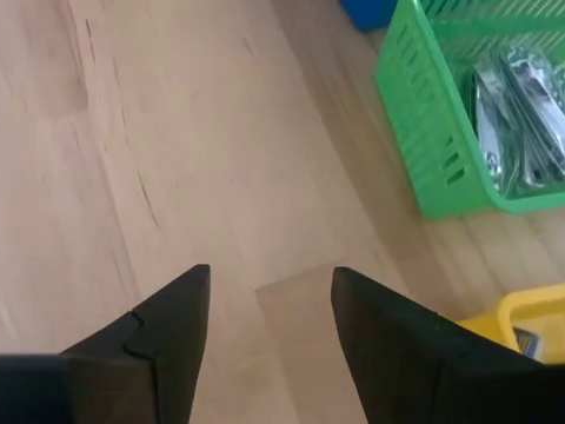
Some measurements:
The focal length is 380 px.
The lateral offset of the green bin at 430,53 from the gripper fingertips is 0.064 m right.
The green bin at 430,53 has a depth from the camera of 0.151 m.
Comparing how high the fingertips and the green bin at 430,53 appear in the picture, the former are lower.
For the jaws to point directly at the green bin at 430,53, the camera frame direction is up.
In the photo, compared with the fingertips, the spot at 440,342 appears lower.
